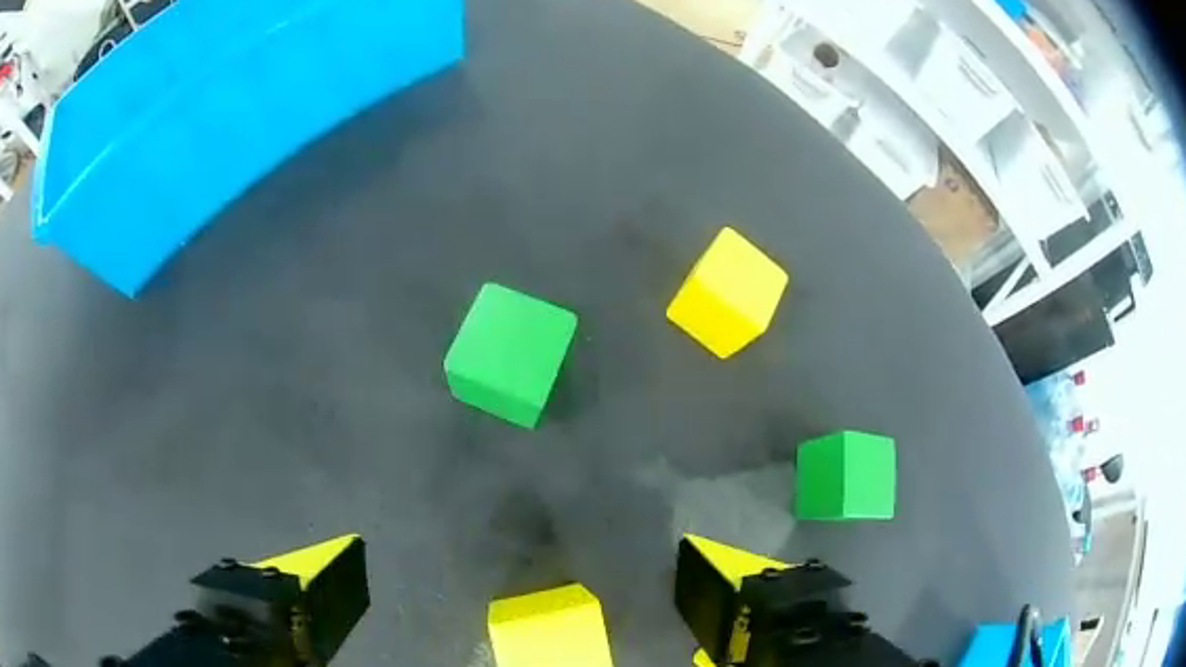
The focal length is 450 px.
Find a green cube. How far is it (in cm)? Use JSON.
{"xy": [514, 352], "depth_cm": 11.8}
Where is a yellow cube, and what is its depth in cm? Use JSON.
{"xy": [549, 647], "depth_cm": 9.5}
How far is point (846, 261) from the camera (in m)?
0.171
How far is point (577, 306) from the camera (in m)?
0.153
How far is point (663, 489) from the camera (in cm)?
13.8
